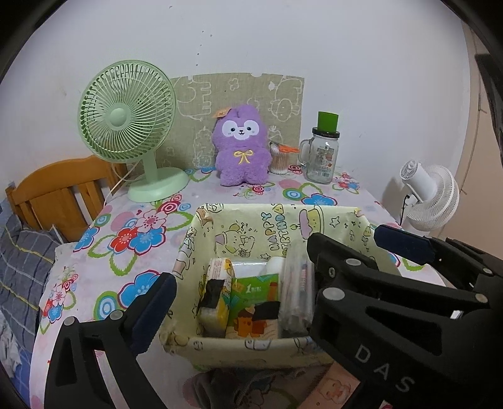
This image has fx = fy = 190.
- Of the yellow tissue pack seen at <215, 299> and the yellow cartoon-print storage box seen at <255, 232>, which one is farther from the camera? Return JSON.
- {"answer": "yellow cartoon-print storage box"}
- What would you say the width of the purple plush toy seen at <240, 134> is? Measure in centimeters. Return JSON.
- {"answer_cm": 12.5}
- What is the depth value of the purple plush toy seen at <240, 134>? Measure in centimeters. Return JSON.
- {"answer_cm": 43.7}
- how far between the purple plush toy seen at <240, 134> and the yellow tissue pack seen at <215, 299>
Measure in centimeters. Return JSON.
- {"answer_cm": 39.0}
